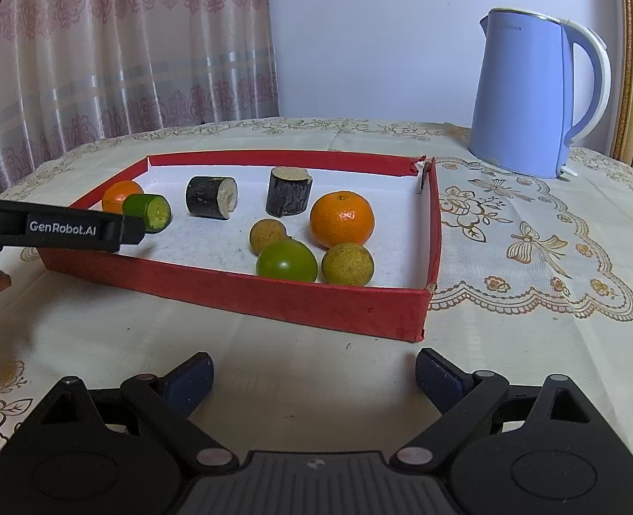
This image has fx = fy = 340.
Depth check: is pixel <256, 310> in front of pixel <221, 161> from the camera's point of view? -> Yes
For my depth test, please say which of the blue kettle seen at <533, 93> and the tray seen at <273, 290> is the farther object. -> The blue kettle
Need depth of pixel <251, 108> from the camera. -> Approximately 129.1 cm
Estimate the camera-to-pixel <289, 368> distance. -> Approximately 15.7 cm
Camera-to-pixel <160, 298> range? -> Approximately 20.0 cm
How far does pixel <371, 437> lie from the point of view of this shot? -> Approximately 12.5 cm
